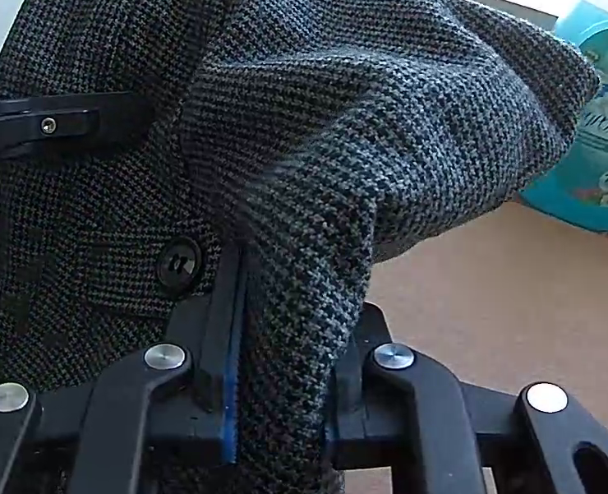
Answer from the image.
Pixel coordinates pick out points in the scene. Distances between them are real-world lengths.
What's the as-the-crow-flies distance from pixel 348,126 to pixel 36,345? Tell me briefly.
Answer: Best guess: 11.3 cm.
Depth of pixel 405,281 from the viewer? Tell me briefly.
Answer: Somewhere near 43.8 cm.
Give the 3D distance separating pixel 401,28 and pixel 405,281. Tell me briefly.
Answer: Looks like 33.1 cm.
